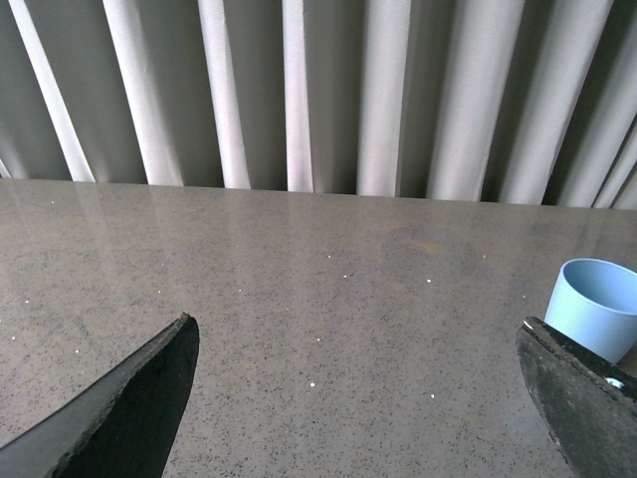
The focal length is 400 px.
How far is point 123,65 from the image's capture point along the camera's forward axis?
63.4 cm

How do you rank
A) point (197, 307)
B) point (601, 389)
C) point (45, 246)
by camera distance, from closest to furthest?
1. point (601, 389)
2. point (197, 307)
3. point (45, 246)

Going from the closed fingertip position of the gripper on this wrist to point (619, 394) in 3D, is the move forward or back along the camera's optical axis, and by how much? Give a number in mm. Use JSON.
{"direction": "back", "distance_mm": 31}

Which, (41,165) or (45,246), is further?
(41,165)

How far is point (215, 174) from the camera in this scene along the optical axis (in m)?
0.792

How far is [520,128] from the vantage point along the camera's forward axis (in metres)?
0.665

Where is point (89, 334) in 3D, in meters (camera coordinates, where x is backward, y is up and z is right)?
(-0.433, -0.098, -0.252)

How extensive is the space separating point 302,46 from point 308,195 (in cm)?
25.9

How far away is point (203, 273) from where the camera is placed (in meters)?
0.530

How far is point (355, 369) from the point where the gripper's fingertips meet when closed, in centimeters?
31.2

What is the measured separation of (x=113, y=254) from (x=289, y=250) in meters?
0.252

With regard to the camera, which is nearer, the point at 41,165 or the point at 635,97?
the point at 635,97

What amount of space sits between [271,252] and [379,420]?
297 mm

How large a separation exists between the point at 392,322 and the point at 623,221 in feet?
1.645

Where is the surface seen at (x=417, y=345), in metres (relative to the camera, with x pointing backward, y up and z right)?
(-0.424, -0.107, 0.107)

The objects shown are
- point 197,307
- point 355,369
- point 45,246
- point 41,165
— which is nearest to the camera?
point 355,369

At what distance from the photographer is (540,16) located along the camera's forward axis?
1.871ft

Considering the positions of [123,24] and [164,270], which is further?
[123,24]

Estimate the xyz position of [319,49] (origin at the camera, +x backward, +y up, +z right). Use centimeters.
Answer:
(-59.5, 29.4, 0.3)

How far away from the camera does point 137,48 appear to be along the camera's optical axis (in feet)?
2.006

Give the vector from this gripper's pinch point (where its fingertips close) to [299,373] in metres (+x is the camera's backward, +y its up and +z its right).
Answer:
(-0.288, -0.106, -0.027)

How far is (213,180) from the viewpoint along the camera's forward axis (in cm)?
79.6

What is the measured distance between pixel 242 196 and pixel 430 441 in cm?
53.5

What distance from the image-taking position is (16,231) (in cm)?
62.6

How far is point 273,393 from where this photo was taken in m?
0.369

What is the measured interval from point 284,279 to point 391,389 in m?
0.206

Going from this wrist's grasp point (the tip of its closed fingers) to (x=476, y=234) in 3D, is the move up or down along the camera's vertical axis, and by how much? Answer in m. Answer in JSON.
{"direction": "up", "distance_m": 0.037}
